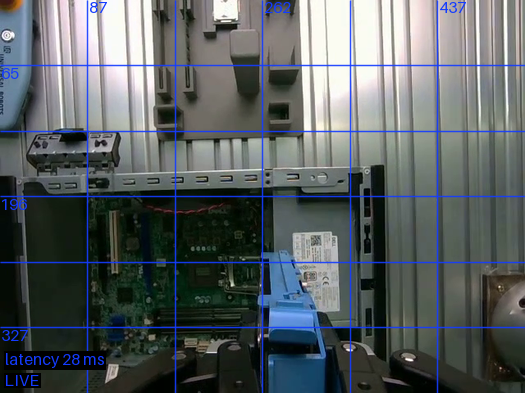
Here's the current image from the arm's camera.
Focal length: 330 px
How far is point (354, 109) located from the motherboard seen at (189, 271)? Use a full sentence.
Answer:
The real-world distance between point (354, 109) and the motherboard seen at (189, 271) is approximately 32.5cm.
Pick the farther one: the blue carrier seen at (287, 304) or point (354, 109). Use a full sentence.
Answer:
Of the pair the blue carrier seen at (287, 304) and point (354, 109), the one farther out is point (354, 109).
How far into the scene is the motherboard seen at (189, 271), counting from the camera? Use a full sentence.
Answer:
The camera sees the motherboard seen at (189, 271) at a depth of 44.9cm.
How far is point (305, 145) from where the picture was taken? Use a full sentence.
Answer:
Point (305, 145) lies at roughly 46.0cm from the camera.
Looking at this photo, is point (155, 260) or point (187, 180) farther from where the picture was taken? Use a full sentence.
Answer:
Checking point (155, 260) against point (187, 180), the farther from the camera turns out to be point (155, 260).
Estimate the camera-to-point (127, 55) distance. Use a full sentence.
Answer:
The camera sees point (127, 55) at a depth of 45.5cm.
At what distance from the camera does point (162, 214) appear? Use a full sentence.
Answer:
Relative to the camera, point (162, 214) sits at a depth of 44.8cm.
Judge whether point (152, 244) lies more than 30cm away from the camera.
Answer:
Yes
